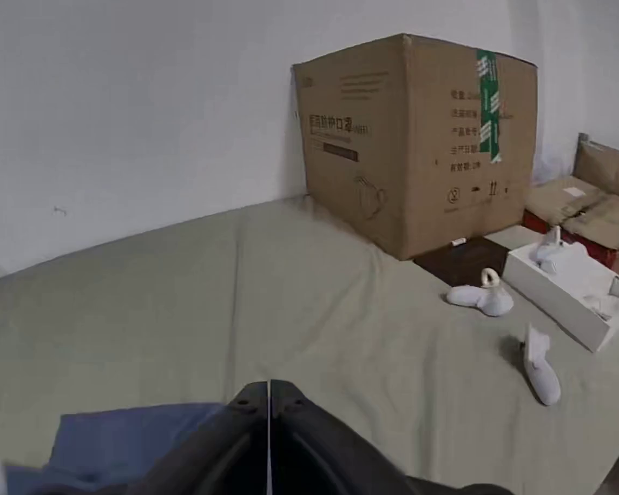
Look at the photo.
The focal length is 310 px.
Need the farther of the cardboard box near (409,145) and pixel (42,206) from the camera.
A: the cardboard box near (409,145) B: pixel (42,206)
B
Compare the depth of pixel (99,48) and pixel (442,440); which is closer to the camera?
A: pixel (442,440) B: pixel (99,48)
A
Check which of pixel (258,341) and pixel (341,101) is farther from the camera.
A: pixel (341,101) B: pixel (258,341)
A
